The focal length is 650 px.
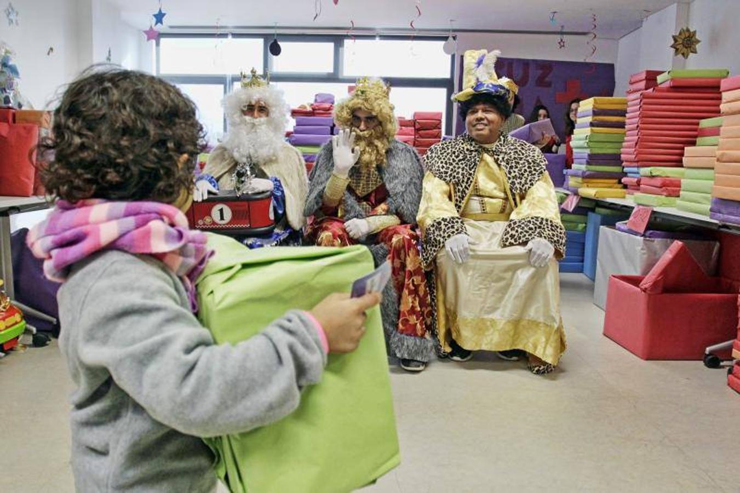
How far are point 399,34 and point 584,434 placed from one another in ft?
22.7

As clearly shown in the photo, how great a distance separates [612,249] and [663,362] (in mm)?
1053

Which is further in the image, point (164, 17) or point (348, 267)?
point (164, 17)

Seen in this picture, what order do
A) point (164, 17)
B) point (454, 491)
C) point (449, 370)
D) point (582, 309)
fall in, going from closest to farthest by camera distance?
point (454, 491), point (449, 370), point (582, 309), point (164, 17)

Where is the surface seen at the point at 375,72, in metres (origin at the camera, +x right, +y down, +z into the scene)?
(0.07, -2.31, 8.65)

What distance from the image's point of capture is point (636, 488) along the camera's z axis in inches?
76.1

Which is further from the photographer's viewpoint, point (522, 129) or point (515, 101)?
point (522, 129)

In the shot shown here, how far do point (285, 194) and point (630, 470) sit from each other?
2143 millimetres

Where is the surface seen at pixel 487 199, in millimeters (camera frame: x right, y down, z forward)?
(591, -239, 3293)

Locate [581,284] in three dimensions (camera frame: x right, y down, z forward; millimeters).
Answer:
(1610, 289, 4965)

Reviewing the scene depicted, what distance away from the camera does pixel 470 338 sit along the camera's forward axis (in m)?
3.08

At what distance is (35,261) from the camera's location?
349cm

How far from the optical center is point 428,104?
8.73 m

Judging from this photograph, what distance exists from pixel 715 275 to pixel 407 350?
1839 mm

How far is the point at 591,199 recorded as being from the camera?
4.86 m

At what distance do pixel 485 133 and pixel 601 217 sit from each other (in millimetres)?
1956

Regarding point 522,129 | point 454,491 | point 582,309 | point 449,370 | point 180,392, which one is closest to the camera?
point 180,392

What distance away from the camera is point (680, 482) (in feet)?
6.48

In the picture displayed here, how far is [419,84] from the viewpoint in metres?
8.57

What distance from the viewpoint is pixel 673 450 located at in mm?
2191

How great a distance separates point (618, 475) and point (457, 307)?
123 centimetres

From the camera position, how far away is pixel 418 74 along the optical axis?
339 inches

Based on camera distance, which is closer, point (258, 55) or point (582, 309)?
point (582, 309)
